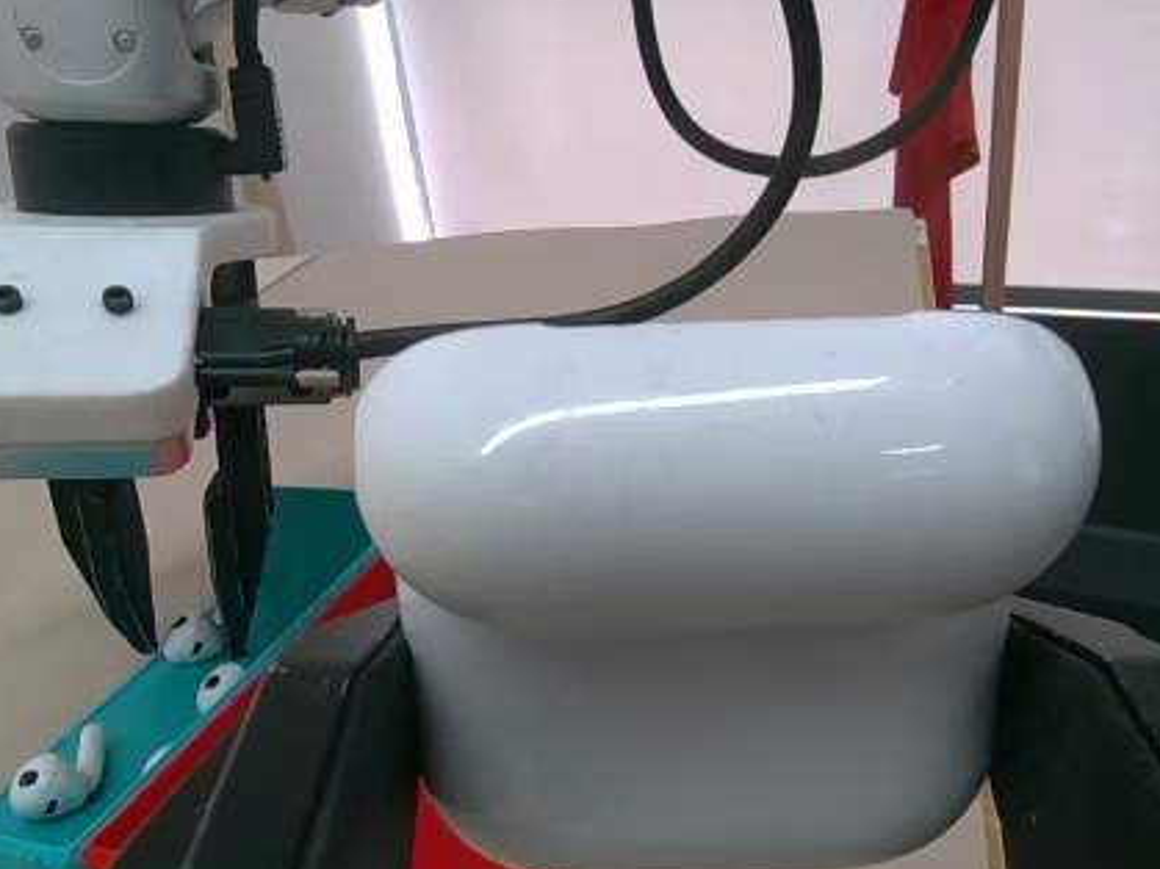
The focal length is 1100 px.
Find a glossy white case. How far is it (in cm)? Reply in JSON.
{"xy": [712, 560], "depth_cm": 7.4}
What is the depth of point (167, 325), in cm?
20.3
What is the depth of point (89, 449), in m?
0.202
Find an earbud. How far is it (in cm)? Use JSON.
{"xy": [48, 787], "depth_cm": 24.1}
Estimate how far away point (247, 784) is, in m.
0.069
